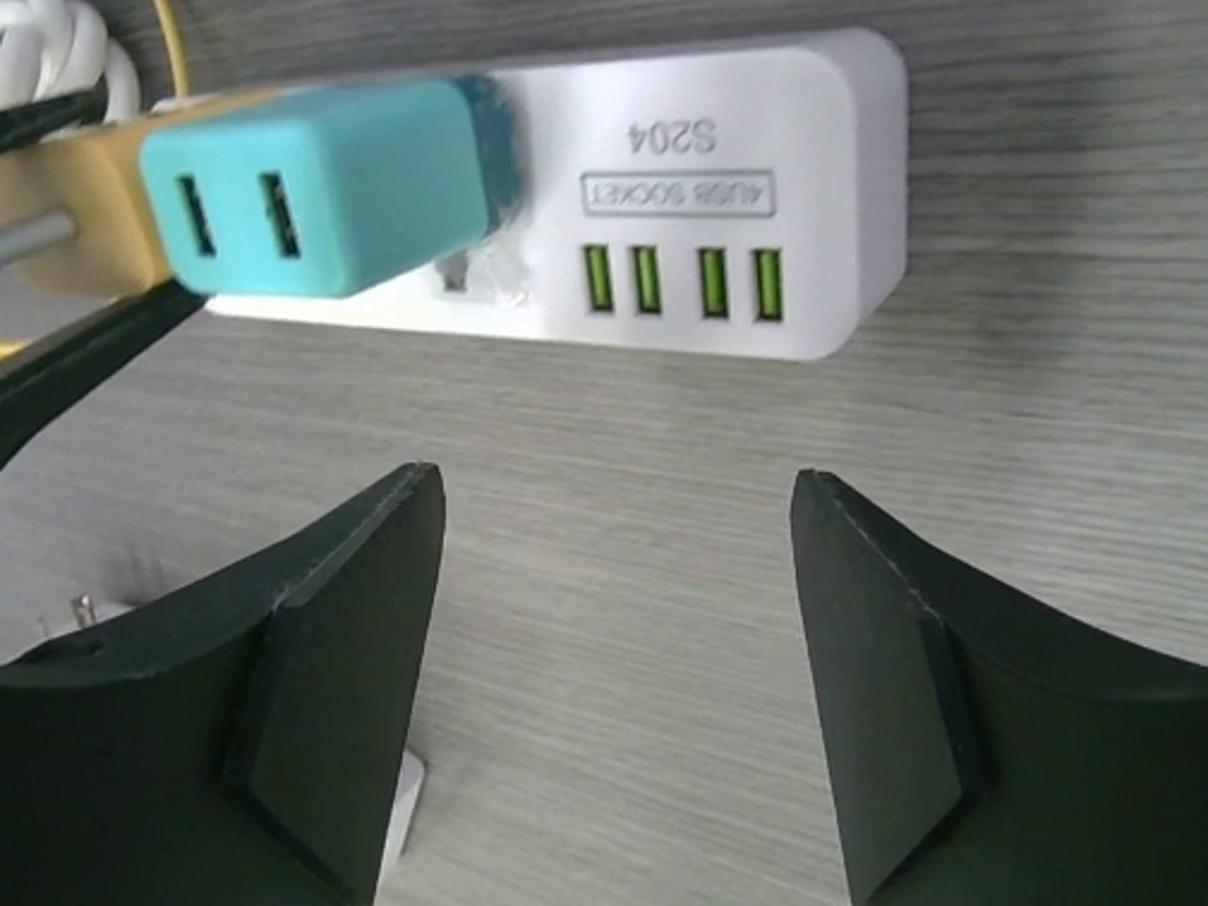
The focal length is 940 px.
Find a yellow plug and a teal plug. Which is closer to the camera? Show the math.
Yellow plug: pixel (85, 173), depth ≈ 15.3 cm
Teal plug: pixel (329, 188), depth ≈ 12.6 cm
Depths: 12.6 < 15.3
Closer to the camera: teal plug
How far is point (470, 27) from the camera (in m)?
0.194
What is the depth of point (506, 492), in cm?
23.7
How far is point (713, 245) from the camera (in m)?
0.151
